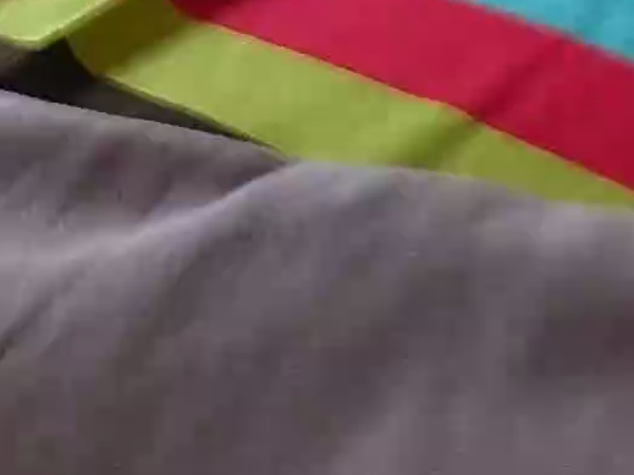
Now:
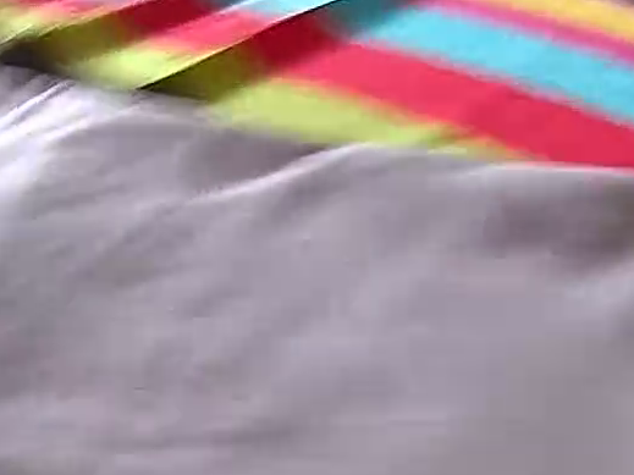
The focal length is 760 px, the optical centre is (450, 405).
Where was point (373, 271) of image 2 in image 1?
[344, 449]
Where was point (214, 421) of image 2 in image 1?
out of view
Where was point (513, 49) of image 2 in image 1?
out of view
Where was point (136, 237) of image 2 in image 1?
out of view
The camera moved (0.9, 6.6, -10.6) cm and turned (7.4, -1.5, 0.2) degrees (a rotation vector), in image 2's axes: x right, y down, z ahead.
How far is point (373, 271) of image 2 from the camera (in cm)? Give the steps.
In image 1: (344, 449)
Lens distortion: small
Without the rotation = (344, 449) rotated by (-7.4, 1.5, -0.2) degrees = (363, 549)
Parallax in y = 549 - 271 = 278 px
Pixels from centre = 549 - 405 = 144 px
Depth = (focal length * move down - pixels from centre * move ahead) / parallax = (760 * 6.6 - 144 * (-10.6)) / 278 = (5016 - (-1526.4)) / 278 = 6542.4 / 278 = 23.5 cm
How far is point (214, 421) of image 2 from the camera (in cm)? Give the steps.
In image 1: out of view, so can't triangulate
Estimated depth ~ 19.7 cm
